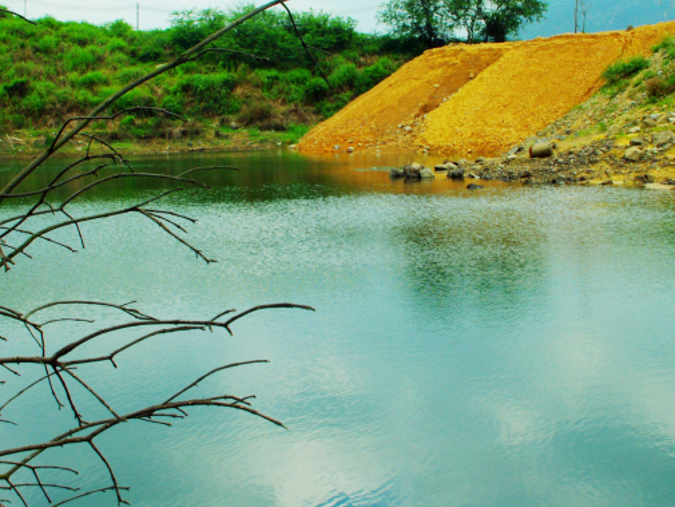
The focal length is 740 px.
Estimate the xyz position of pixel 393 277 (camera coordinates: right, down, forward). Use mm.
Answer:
(501, 202, 6711)

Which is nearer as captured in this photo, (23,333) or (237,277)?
(23,333)

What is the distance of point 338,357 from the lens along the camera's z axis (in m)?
4.79

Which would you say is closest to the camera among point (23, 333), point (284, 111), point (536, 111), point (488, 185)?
point (23, 333)

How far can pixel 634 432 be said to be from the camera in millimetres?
3722

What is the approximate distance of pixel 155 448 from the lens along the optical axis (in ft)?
12.2

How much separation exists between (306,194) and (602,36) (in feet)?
50.4

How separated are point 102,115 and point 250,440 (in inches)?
97.1

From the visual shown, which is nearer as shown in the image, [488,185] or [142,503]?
[142,503]

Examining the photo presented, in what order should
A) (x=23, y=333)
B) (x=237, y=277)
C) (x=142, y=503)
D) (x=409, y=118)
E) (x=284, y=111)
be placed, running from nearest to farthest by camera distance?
(x=142, y=503)
(x=23, y=333)
(x=237, y=277)
(x=409, y=118)
(x=284, y=111)

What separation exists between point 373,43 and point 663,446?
3382cm

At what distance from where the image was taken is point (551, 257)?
7215 mm

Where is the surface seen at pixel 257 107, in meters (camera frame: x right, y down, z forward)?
(-3.29, -5.99, 29.88)

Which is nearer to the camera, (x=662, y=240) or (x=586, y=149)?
(x=662, y=240)

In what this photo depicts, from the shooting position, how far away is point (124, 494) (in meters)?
3.34

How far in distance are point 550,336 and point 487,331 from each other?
419 mm

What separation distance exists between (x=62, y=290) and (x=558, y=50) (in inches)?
815

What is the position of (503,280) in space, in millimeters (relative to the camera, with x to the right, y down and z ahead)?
(1435, 218, 6500)

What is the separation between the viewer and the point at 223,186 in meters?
14.4

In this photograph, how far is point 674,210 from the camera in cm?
925

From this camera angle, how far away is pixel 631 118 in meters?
15.1

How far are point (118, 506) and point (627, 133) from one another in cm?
1333

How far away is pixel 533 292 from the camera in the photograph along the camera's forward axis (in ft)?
20.0
